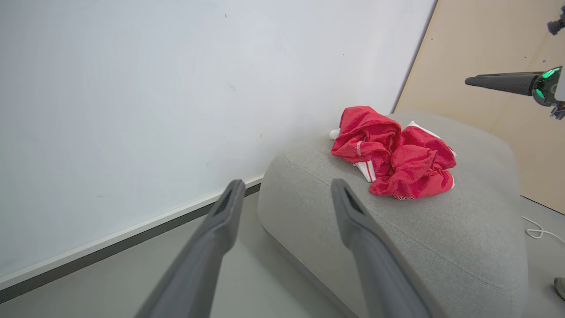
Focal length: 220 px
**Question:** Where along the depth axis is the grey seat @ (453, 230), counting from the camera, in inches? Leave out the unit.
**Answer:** 14.4

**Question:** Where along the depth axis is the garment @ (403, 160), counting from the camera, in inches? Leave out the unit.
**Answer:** 16.1

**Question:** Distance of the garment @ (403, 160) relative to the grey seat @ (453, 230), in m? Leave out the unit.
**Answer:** 0.147

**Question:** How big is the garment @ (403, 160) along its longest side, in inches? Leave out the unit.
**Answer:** 10.0

